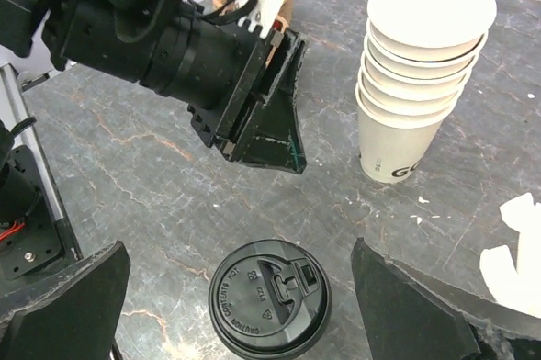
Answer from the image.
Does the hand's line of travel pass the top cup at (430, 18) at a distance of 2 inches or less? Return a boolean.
False

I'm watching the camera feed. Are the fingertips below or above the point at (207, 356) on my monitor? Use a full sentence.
The fingertips appear above the point at (207, 356) in the picture.

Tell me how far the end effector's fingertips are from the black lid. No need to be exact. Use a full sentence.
The distance separating the black lid from the fingertips is 6 inches.

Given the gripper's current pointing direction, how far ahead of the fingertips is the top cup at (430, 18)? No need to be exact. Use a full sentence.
For the fingertips to be even with the top cup at (430, 18), the arm must advance 8 inches.

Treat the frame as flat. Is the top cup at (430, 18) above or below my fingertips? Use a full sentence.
In the frame, the top cup at (430, 18) is above the fingertips.

